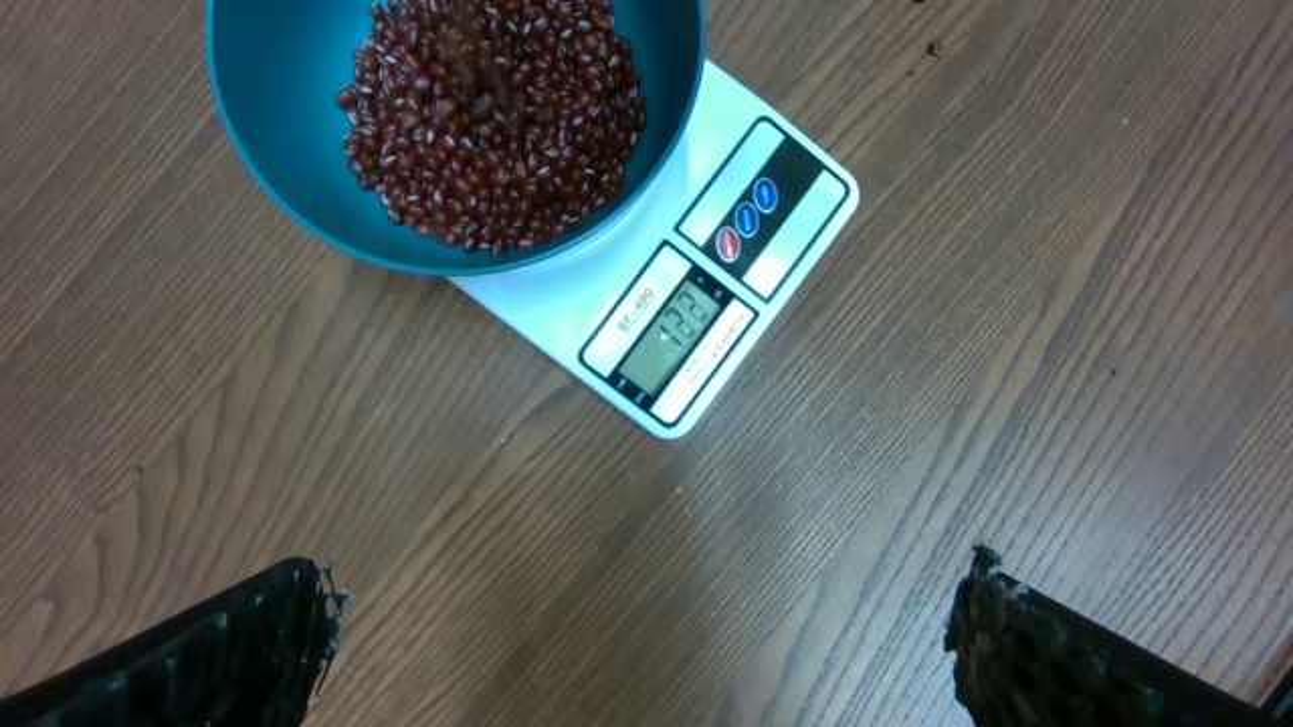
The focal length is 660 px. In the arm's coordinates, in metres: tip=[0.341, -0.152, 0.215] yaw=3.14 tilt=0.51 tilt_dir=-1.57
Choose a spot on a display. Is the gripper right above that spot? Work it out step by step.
Display: pixel (671, 336)
Going straight down, the gripper lands at: (648, 460)
Error right in the image ≈ 0.011 m
Error up in the image ≈ 0.057 m
Image right, in the arm's axes = (cos(yaw), sin(yaw)) = (cos(3.14), sin(3.14)) = (-1.000, 0.002)
Image up, in the arm's axes = (-sin(yaw), cos(yaw)) = (-0.002, -1.000)
Move = error right × image right + error up × image up = 0.011 × (-1.000, 0.002) + 0.057 × (-0.002, -1.000) = (-0.011, -0.057) m
Target = tip + move = (0.341, -0.152) + (-0.011, -0.057) = (0.330, -0.209) m
Length of the move = √((-0.011)² + (-0.057)²) = 0.058 m
Lined up (within 0.02 m)? 0.058 ≥ 0.02, so no
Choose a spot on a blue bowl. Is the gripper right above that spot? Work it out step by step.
Blue bowl: pixel (279, 41)
Going straight down, the gripper lands at: (648, 460)
Error right in the image ≈ -0.139 m
Error up in the image ≈ 0.163 m
Image right, in the arm's axes = (cos(yaw), sin(yaw)) = (cos(3.14), sin(3.14)) = (-1.000, 0.002)
Image up, in the arm's axes = (-sin(yaw), cos(yaw)) = (-0.002, -1.000)
Move = error right × image right + error up × image up = -0.139 × (-1.000, 0.002) + 0.163 × (-0.002, -1.000) = (0.139, -0.163) m
Target = tip + move = (0.341, -0.152) + (0.139, -0.163) = (0.480, -0.315) m
Length of the move = √(0.139² + (-0.163)²) = 0.214 m
Lined up (within 0.02 m)? 0.214 ≥ 0.02, so no
